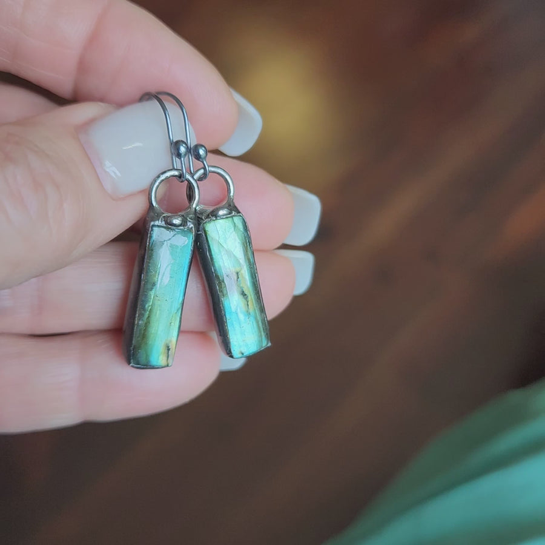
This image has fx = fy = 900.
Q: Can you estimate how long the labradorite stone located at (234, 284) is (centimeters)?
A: 2.2 centimeters
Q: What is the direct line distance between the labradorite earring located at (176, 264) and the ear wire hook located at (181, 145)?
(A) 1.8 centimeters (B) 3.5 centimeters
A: A
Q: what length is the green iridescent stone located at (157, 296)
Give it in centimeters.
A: 2.2 centimeters
